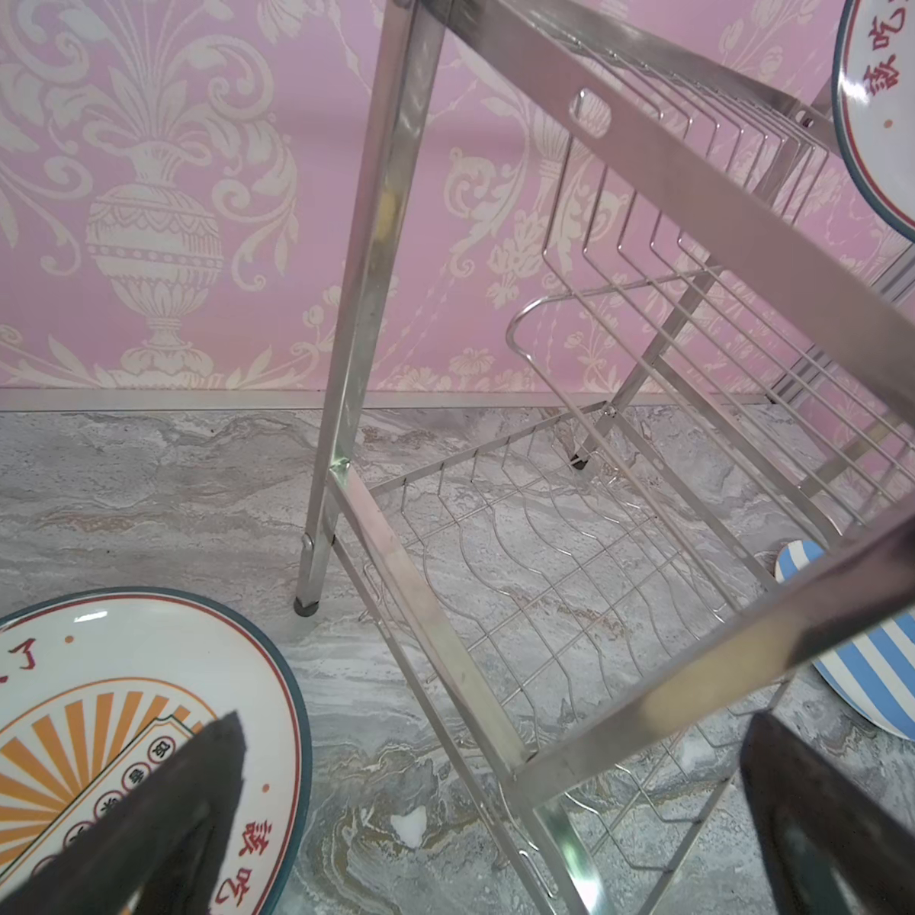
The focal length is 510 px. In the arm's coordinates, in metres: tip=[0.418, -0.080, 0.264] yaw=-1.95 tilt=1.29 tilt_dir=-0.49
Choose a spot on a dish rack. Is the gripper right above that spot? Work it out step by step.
Dish rack: at (592, 627)
Where the gripper would land: (312, 910)
Offset right in the picture: about 0.185 m
Offset up in the picture: about 0.178 m
Picture right, in the arm's axes = (cos(yaw), sin(yaw)) = (cos(-1.95), sin(-1.95)) = (-0.370, -0.929)
Picture up, in the arm's axes = (-sin(yaw), cos(yaw)) = (0.929, -0.370)
Move = offset right * picture right + offset up * picture up = 0.185 * (-0.370, -0.929) + 0.178 * (0.929, -0.370) = (0.097, -0.238) m
Target = tip + move = (0.418, -0.080) + (0.097, -0.238) = (0.515, -0.318) m
Distance to move = sqrt(0.097^2 + (-0.238)^2) = 0.257 m
Lined up (within 0.02 m)? 0.257 >= 0.02, so no
